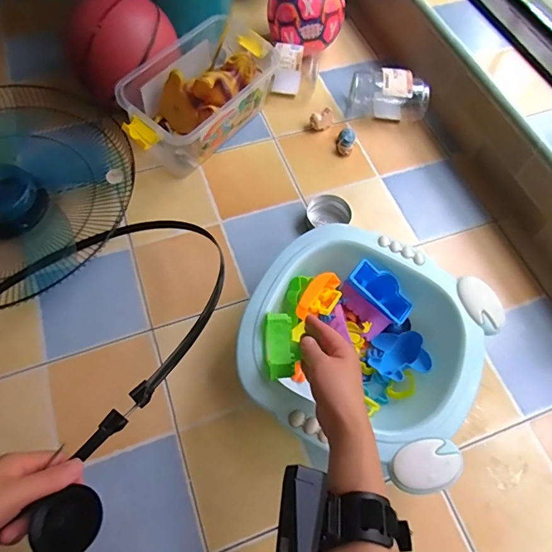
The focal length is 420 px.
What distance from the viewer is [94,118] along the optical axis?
80.6 centimetres

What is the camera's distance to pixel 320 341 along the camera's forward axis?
46.9cm

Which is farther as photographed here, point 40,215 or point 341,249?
point 40,215

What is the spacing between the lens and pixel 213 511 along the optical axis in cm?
52.9

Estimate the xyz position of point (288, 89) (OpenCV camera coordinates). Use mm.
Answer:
(26, -375, 850)

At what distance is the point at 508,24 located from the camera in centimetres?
78.8

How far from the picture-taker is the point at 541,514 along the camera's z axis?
528 millimetres

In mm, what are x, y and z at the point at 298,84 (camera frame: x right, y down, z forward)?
(45, -385, 852)

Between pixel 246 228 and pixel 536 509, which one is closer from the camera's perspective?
pixel 536 509

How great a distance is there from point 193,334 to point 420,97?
2.007ft

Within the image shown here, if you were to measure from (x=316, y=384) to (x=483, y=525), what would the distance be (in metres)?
0.33

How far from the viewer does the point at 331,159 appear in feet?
2.59

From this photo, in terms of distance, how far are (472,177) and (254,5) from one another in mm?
597

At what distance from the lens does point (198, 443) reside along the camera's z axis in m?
0.56

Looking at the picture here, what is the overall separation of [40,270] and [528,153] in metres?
0.78

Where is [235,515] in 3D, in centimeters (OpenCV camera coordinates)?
(-5.0, 29.7, 52.5)

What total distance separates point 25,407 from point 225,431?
0.904 ft

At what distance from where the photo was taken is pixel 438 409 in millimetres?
496

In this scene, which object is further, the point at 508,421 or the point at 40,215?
the point at 40,215

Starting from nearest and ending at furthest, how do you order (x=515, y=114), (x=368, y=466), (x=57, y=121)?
(x=368, y=466) < (x=515, y=114) < (x=57, y=121)

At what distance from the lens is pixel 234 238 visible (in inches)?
27.84

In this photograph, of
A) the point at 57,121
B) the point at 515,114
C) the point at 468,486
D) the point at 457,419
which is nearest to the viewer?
the point at 457,419

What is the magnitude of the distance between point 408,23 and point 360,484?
0.84 metres
